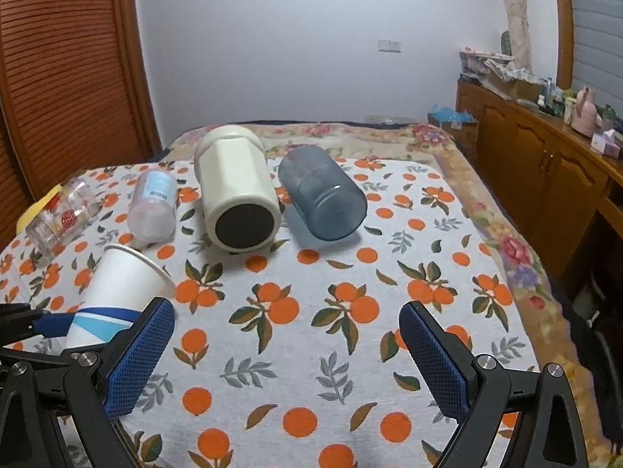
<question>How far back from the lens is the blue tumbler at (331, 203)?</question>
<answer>The blue tumbler at (331, 203) sits 25.0cm from the camera.</answer>
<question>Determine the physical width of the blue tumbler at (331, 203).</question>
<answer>The physical width of the blue tumbler at (331, 203) comes out to 6.1cm.</answer>
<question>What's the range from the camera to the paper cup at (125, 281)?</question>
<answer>Looking through the camera, the paper cup at (125, 281) is about 16.8cm away.</answer>
